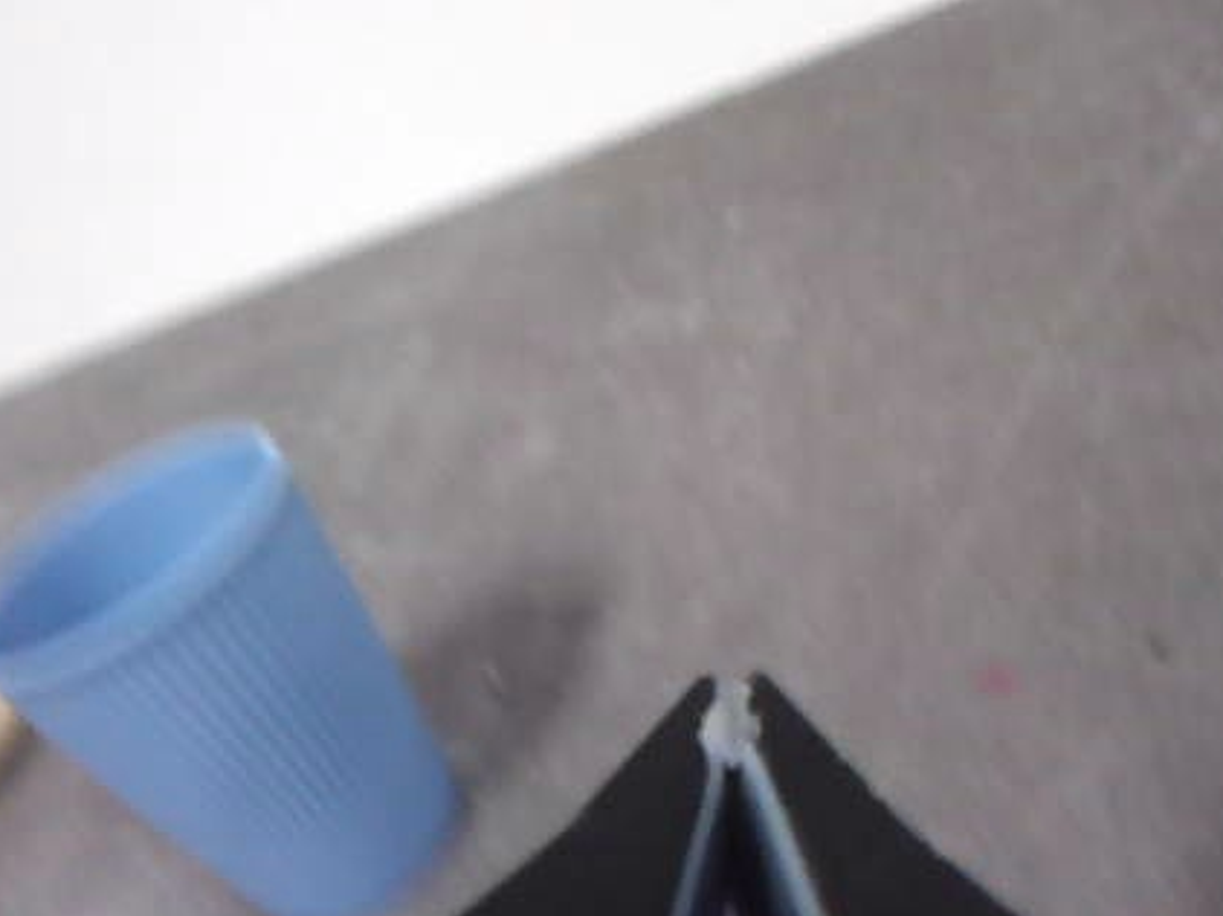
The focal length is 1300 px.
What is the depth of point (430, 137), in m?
0.77
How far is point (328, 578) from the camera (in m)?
0.32
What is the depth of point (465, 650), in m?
0.39
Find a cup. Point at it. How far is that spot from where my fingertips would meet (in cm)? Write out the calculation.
Where the fingertips would meet: pixel (731, 709), depth ≈ 13.4 cm
Cup: pixel (218, 665), depth ≈ 28.3 cm
Ahead = object depth - fingertip depth = 28.3 - 13.4 = 14.9 cm
Right of the fingertips ≈ -11.1 cm
Down from the fingertips ≈ 1.9 cm
Total distance = √(ahead² + right² + down²) = √(14.9² + (-11.1)² + 1.9²) = 18.7 cm
